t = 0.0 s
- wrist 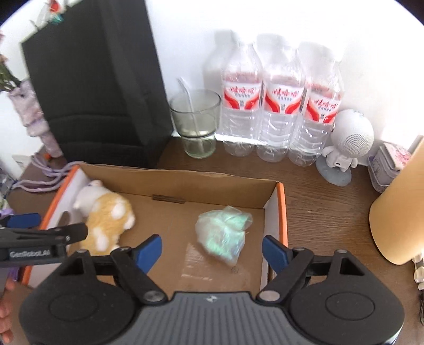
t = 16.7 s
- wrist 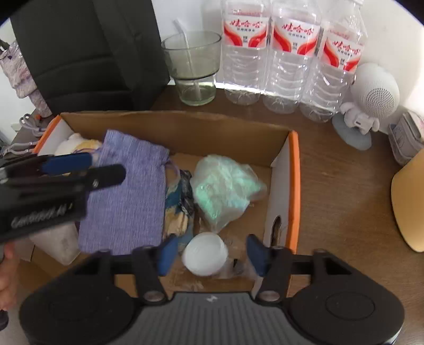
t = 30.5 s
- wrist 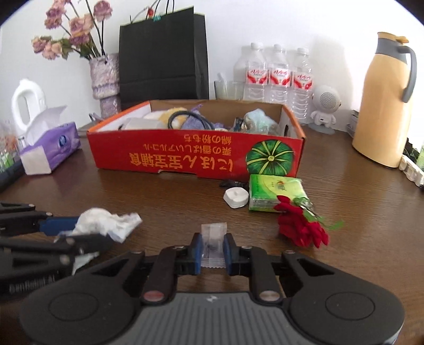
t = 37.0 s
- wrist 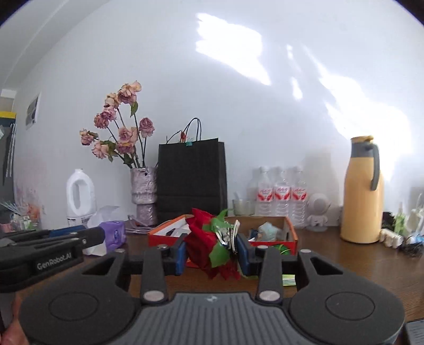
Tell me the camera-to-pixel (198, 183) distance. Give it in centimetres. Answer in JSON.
{"answer_cm": 68.1}
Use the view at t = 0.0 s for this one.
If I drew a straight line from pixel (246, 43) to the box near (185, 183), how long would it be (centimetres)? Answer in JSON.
{"answer_cm": 21.5}
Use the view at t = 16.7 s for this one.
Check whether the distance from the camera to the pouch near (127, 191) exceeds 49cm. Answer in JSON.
{"answer": false}
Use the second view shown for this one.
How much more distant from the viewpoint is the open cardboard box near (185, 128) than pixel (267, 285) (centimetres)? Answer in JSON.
{"answer_cm": 14.1}
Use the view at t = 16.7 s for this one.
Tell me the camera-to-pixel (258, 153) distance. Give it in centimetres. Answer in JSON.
{"answer_cm": 21.2}
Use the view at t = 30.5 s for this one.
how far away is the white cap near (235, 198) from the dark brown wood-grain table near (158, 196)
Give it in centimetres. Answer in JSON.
{"answer_cm": 9.5}
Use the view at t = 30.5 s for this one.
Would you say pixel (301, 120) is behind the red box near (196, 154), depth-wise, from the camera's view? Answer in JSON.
{"answer": true}
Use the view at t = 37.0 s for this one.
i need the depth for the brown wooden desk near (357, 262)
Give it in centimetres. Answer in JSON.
{"answer_cm": 33.9}
